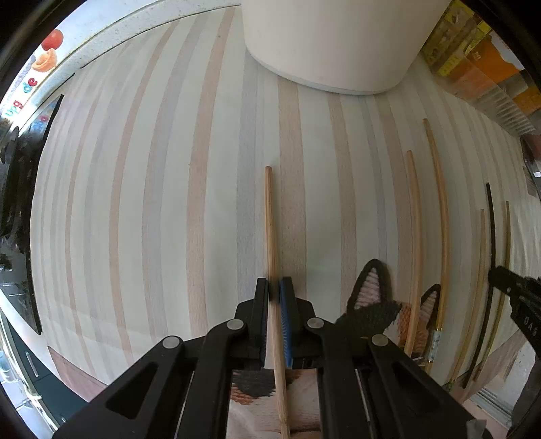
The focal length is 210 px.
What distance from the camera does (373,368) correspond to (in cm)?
5.1

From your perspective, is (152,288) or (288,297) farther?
(152,288)

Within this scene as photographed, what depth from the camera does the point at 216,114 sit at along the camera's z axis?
0.404 feet

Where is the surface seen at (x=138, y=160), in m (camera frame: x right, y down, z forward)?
(-0.099, -0.050, 0.124)

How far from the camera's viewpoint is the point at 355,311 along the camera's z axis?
0.370 ft

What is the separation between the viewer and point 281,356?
0.354ft

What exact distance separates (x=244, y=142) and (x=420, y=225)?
0.416 feet

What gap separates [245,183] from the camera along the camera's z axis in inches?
4.66

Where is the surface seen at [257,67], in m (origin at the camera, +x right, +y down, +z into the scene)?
(-0.012, -0.124, 0.125)

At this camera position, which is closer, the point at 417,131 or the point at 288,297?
the point at 288,297

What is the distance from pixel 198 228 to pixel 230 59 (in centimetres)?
14.0

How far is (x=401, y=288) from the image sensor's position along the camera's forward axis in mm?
113

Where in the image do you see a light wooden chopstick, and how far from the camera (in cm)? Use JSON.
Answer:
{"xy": [269, 223], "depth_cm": 11.6}

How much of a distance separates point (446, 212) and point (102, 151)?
11.07 inches

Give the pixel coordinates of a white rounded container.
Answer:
(331,44)

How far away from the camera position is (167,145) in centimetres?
12.3

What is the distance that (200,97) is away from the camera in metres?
0.12

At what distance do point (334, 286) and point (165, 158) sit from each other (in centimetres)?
13.6

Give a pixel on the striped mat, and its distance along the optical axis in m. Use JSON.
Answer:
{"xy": [152, 203], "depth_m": 0.120}
